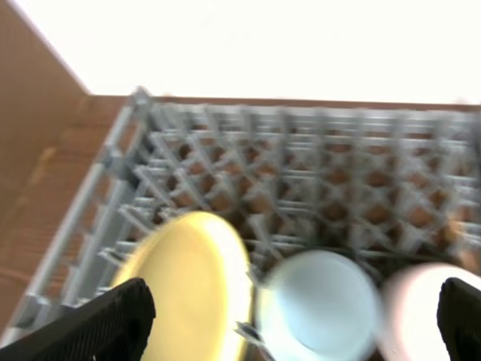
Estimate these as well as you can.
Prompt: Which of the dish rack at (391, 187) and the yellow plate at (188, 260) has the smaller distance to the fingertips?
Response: the yellow plate

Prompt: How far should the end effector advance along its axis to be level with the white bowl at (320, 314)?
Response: 13.2 cm

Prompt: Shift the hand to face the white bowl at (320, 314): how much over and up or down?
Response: right: 2.7 cm / down: 15.7 cm

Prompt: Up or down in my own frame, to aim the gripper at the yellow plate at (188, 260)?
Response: down

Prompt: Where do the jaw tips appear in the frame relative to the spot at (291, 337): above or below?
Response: above

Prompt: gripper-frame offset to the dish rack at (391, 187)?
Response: right: 13.6 cm / down: 12.8 cm / forward: 31.9 cm

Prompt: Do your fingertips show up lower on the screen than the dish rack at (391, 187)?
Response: yes

